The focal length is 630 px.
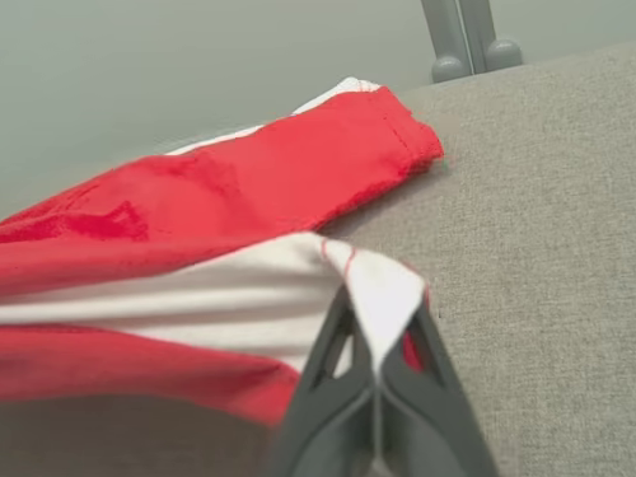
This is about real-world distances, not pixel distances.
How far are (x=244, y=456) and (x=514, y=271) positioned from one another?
130 millimetres

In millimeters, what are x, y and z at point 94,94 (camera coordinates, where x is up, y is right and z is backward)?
(182, -281, -811)

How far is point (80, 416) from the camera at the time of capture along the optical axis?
0.930 feet

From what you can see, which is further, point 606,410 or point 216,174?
point 216,174

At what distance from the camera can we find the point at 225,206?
30.3 cm

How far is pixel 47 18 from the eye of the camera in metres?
0.750

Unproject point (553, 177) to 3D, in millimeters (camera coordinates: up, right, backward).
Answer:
(29, 113, -292)

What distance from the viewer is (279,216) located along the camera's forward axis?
0.302m

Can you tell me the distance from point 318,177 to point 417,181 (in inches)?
2.07

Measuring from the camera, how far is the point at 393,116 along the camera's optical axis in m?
0.331

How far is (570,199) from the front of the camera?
27.7 cm

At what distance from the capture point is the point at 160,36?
29.06 inches

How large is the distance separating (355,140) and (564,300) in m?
0.138

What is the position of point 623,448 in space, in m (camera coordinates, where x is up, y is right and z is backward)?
(-0.067, 0.097, -0.192)

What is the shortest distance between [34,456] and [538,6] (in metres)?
0.604

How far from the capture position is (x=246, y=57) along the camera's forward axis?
2.421 ft

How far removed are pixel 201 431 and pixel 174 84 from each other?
1.987 feet

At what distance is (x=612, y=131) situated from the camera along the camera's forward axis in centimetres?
30.6

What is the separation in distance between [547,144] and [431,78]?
407 mm
